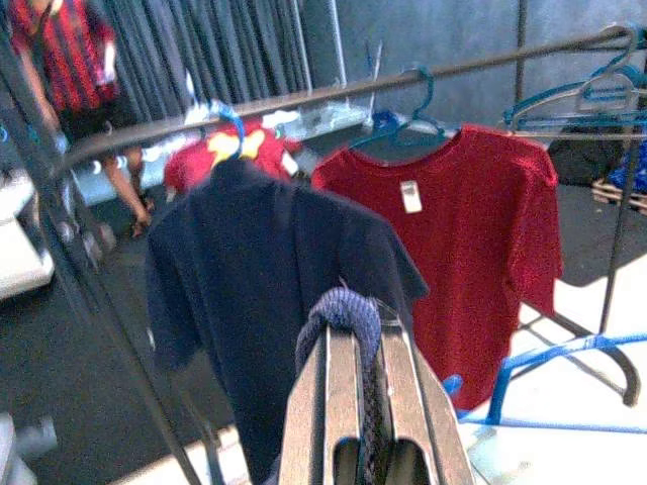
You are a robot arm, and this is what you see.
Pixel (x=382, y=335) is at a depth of 9.1 cm.
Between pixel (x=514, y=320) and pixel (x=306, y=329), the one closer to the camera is pixel (x=306, y=329).
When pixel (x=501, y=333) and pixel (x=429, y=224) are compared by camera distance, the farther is pixel (x=501, y=333).
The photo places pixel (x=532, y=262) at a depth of 65.3 cm.
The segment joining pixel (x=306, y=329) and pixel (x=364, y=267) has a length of 39.2 cm.
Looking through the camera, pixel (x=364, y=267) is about 49.0 cm away.
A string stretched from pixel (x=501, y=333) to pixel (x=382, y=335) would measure 74.0 cm.
